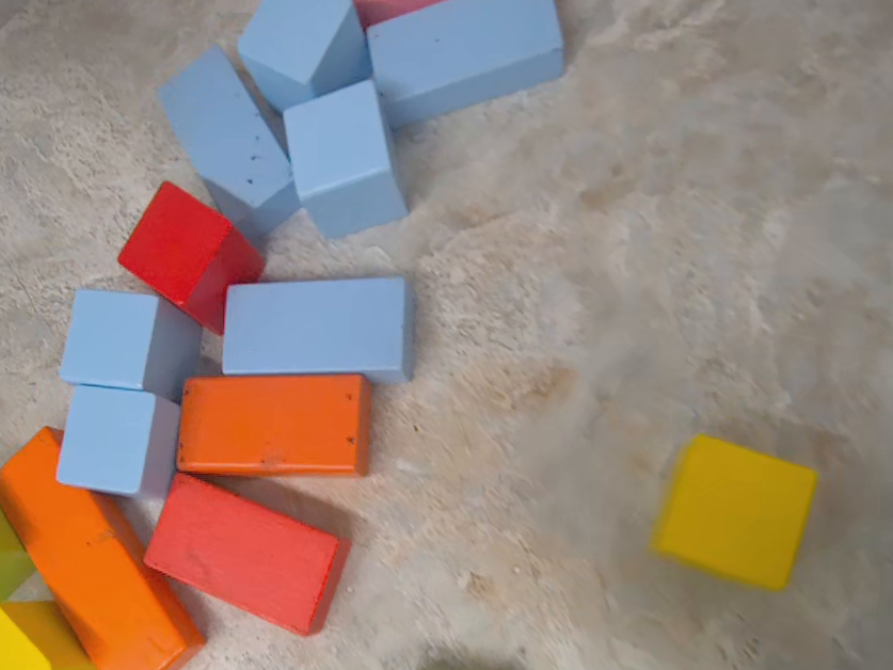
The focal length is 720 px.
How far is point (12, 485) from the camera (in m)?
0.25
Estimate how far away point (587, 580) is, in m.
0.22
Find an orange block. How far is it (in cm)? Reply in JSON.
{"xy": [116, 602], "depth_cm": 23.5}
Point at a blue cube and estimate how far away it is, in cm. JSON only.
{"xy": [302, 42], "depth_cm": 23.4}
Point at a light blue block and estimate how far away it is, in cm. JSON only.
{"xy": [465, 50], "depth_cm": 23.7}
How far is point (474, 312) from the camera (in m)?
0.24
